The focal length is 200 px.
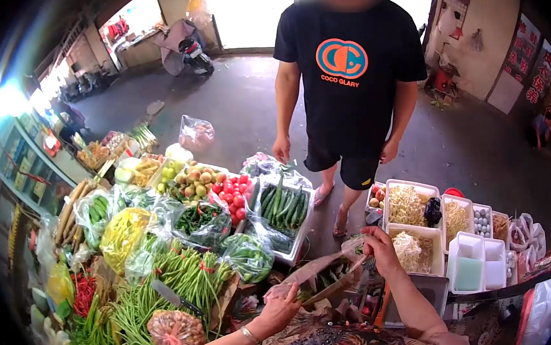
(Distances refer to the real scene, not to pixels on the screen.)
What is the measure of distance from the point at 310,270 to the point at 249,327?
0.257 meters

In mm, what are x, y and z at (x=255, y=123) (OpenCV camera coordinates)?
(-216, -526, 2109)

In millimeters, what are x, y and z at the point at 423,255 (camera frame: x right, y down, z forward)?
(815, 463, 812)

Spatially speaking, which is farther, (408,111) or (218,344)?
(408,111)

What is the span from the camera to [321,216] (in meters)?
1.546

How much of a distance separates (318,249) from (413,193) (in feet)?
2.703

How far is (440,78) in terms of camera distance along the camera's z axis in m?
1.863

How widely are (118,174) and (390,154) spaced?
214.1 centimetres

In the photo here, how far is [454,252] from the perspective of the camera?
631 millimetres

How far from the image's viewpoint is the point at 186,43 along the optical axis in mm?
2645

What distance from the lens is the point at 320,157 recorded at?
960mm

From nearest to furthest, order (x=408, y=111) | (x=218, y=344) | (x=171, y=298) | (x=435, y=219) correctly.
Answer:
(x=218, y=344), (x=171, y=298), (x=408, y=111), (x=435, y=219)

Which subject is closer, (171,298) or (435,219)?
(171,298)

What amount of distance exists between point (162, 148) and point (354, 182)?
2219 mm

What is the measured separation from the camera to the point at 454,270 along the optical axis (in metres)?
0.584

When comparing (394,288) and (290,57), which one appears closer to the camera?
(394,288)

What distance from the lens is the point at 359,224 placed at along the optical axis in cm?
146.8

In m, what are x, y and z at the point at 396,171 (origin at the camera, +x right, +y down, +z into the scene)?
(1.125, -0.015, 1.630)

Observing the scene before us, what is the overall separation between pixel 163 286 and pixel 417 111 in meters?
2.746

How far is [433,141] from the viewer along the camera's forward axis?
1721 millimetres

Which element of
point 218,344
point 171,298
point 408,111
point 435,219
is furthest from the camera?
point 435,219

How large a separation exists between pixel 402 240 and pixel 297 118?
4.500 ft

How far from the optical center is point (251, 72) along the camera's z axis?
8.990 feet
